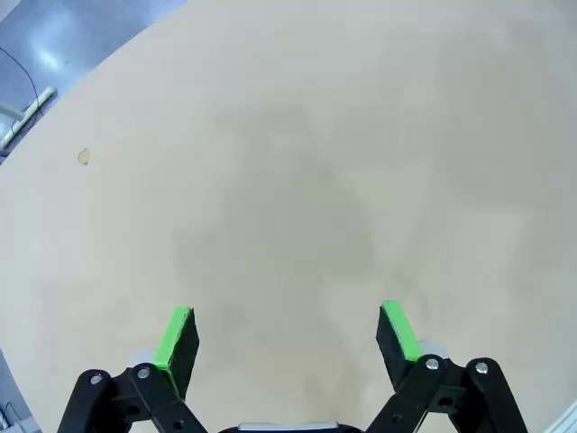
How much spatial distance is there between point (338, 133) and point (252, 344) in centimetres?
18.6

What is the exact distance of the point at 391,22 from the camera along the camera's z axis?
27.2cm

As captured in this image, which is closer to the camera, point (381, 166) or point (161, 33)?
point (381, 166)

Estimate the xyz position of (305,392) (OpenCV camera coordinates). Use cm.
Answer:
(1.5, 13.8, 24.1)

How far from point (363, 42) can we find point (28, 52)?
2.40 meters

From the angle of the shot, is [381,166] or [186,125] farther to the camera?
[186,125]

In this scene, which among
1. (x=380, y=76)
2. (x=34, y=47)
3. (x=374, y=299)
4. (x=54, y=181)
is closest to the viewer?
(x=374, y=299)

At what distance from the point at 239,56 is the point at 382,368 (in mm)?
305

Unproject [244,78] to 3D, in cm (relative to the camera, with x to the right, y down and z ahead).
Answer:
(-3.9, -13.1, 27.9)

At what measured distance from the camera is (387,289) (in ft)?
0.80

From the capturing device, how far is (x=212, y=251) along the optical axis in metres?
0.26

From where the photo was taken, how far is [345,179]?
0.26m

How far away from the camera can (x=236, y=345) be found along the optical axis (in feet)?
0.82

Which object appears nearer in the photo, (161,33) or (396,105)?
(396,105)

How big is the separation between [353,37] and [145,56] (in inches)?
8.53

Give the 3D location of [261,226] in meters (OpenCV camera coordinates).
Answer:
(-0.021, 0.004, 0.261)

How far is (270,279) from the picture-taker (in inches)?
10.03

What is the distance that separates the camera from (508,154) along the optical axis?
0.24m

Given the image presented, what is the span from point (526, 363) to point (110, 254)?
0.40 m

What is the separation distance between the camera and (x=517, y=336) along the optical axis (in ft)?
0.74

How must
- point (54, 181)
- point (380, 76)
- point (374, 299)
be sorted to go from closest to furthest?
point (374, 299) → point (380, 76) → point (54, 181)

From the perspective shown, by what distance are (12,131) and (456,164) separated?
210.9 cm

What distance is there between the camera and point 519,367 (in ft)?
0.72
